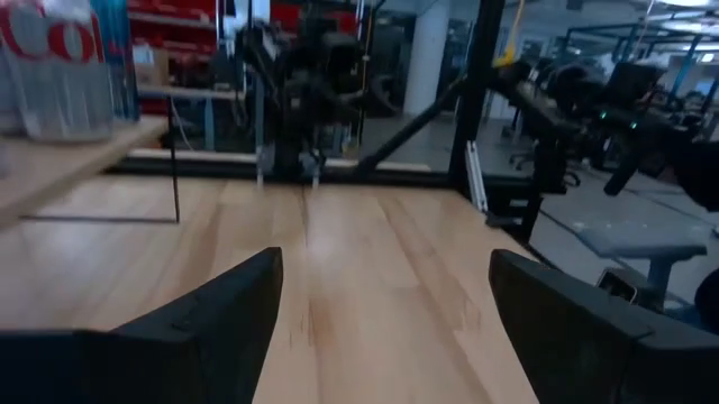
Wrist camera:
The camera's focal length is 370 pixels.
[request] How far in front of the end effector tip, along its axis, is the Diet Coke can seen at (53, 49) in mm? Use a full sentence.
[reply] The along-axis distance from the fingertips to the Diet Coke can seen at (53, 49) works out to 208 mm.
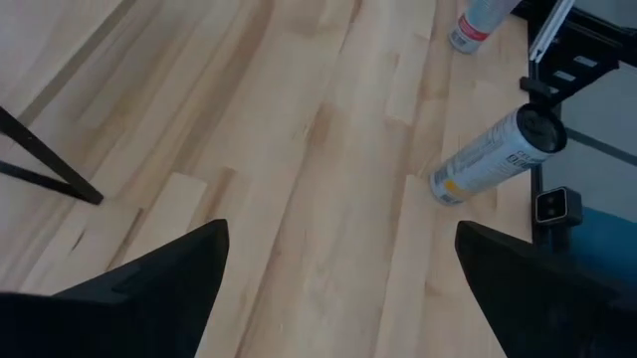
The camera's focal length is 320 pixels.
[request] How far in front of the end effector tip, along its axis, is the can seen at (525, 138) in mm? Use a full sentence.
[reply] The along-axis distance from the fingertips to the can seen at (525, 138) works out to 194 mm.
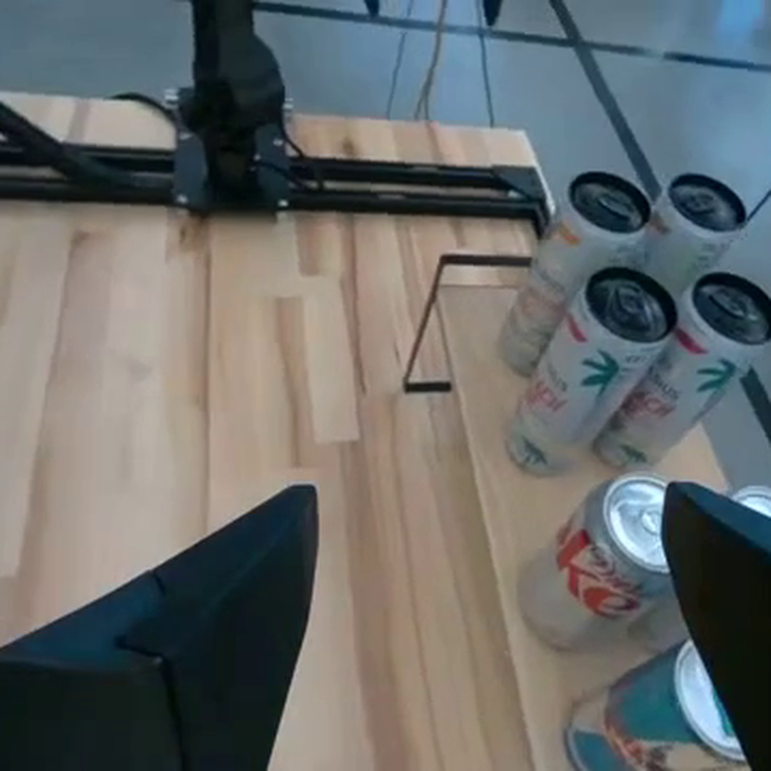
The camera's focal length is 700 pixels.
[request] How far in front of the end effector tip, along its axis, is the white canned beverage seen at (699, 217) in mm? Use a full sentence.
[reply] The along-axis distance from the fingertips to the white canned beverage seen at (699, 217) works out to 366 mm.
